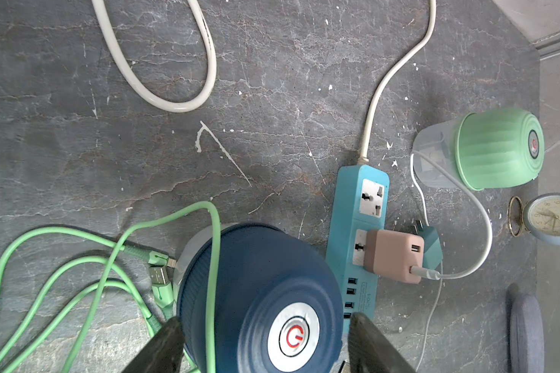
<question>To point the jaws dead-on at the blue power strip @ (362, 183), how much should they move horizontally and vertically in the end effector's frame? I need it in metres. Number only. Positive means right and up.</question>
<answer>0.098, -0.026</answer>
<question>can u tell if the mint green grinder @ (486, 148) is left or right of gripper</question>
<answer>right</answer>
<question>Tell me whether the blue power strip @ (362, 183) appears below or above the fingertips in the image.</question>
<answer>above</answer>
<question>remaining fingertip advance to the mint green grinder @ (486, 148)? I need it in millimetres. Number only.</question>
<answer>199</answer>
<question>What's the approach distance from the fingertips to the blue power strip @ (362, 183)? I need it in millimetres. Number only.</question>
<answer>173</answer>
